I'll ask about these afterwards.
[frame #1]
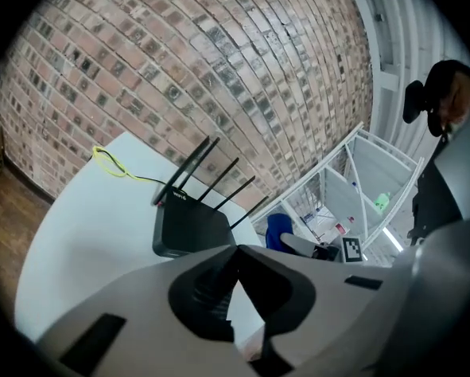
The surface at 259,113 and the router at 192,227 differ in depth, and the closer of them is the router at 192,227.
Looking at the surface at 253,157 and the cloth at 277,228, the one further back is the surface at 253,157.
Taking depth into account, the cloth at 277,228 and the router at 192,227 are 202 millimeters apart.
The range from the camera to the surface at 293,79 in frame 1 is 394 millimeters.
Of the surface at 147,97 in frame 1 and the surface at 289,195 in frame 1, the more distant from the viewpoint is the surface at 289,195 in frame 1.
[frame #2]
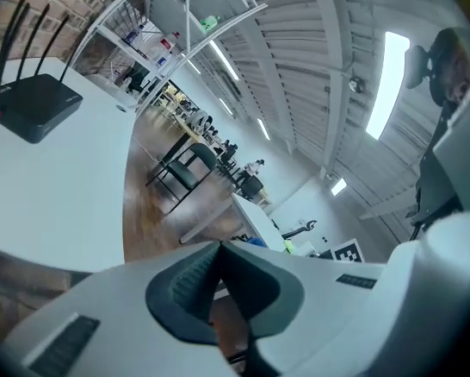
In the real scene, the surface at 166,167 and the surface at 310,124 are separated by 3718 millimeters, point to point.
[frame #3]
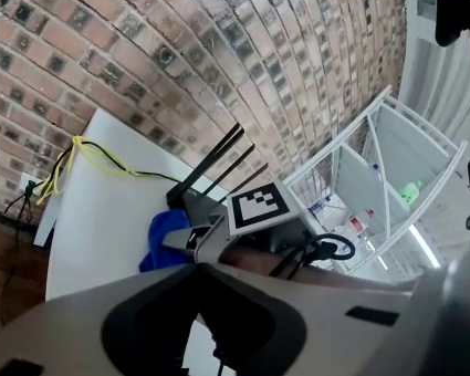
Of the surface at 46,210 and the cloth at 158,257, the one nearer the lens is the cloth at 158,257.
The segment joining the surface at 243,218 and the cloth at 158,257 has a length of 143 millimeters.
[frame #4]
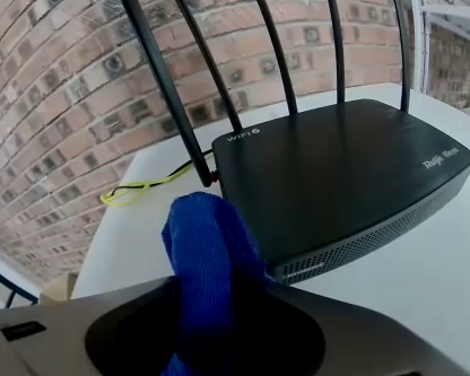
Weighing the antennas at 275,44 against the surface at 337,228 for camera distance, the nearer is the surface at 337,228.
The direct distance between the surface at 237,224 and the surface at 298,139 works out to 114 millimeters.
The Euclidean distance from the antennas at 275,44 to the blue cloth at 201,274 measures 251 millimeters.
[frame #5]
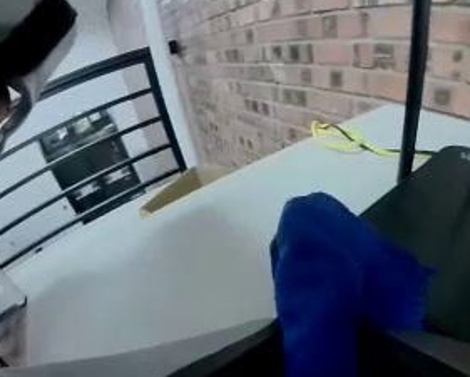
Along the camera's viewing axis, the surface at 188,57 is 1408 millimeters out.
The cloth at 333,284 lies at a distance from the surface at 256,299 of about 94 millimeters.
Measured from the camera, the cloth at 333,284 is 87 millimeters away.
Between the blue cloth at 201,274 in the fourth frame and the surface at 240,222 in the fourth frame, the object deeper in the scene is the surface at 240,222 in the fourth frame.
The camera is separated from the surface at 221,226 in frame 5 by 247 millimeters.
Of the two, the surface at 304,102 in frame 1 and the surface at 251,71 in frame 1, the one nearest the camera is the surface at 251,71 in frame 1.
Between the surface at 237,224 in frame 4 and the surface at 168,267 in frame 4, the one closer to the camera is the surface at 237,224 in frame 4.
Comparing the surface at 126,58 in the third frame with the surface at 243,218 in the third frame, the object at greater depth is the surface at 126,58 in the third frame.
